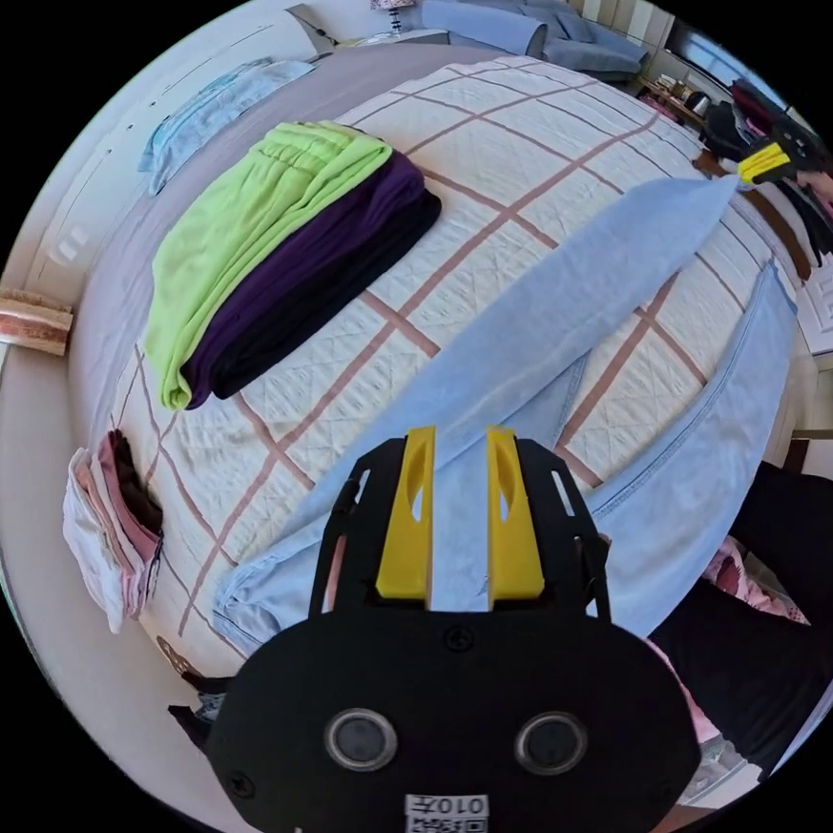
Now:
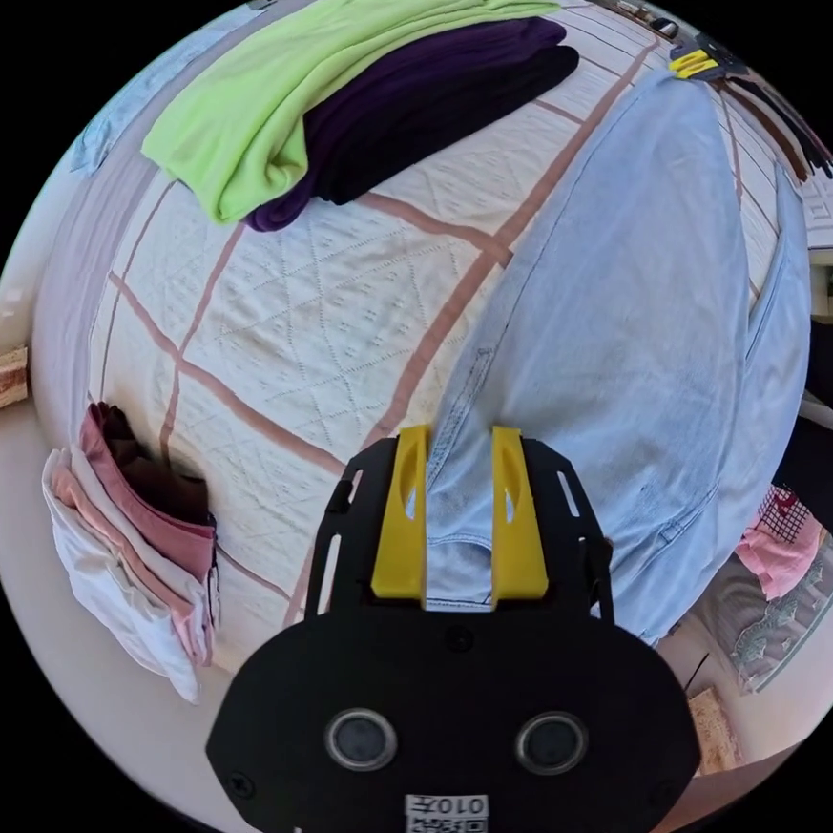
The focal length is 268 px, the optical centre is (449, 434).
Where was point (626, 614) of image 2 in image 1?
hidden
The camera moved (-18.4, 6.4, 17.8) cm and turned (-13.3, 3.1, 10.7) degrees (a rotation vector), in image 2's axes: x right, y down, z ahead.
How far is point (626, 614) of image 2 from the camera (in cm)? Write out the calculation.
In image 1: hidden, so can't triangulate
Estimated depth ~ 21.4 cm
